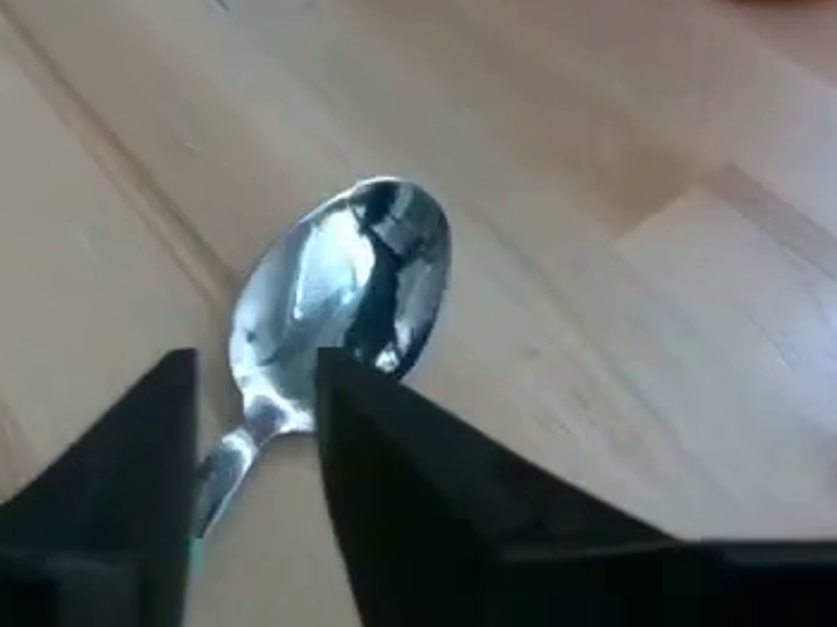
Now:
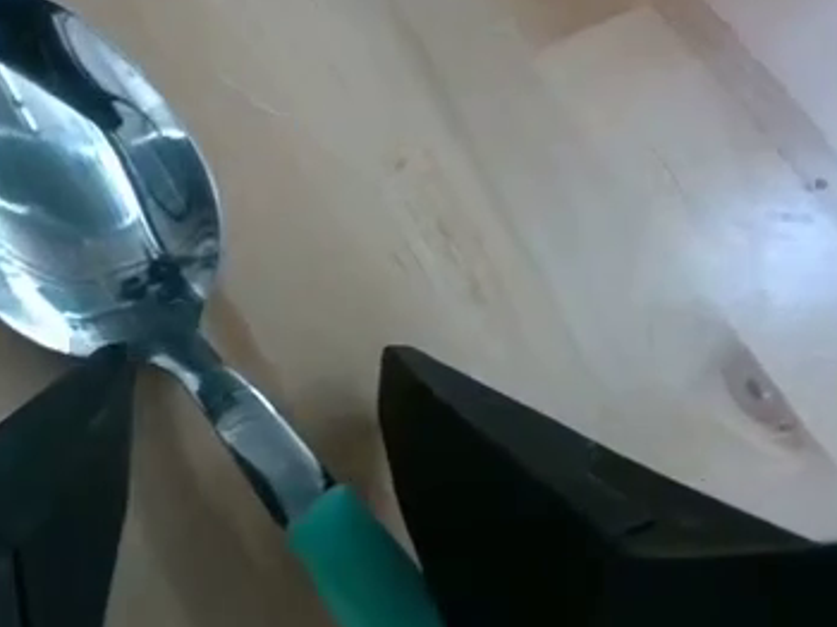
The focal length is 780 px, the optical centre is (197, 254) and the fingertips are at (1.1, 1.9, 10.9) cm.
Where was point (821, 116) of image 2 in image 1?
out of view
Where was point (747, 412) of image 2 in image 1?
out of view
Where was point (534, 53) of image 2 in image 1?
[614, 243]
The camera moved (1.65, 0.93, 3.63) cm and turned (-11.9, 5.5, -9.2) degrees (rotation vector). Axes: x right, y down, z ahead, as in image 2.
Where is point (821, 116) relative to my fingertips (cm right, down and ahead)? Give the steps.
Same point in image 1: out of view, so can't triangulate
Depth by eye ~ 12.5 cm
Right of the camera ~ 10.2 cm
Down from the camera ~ -2.3 cm
Offset = (right, down, depth) - fingertips = (10.2, -2.3, 12.5) - (1.1, 1.9, 10.9) = (9.1, -4.2, 1.6) cm
Between the fingers? no
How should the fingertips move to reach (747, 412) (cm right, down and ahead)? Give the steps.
Same point in image 1: out of view, so can't triangulate
Depth by eye ~ 10.5 cm
Right of the camera = (x - centre x) * depth / focal length = (747 - 197) * 10.5 / 780 = 7.4 cm
Down from the camera = (y - centre y) * depth / focal length = (412 - 254) * 10.5 / 780 = 2.1 cm
Offset = (right, down, depth) - fingertips = (7.4, 2.1, 10.5) - (1.1, 1.9, 10.9) = (6.3, 0.2, -0.4) cm
Between the fingers? no
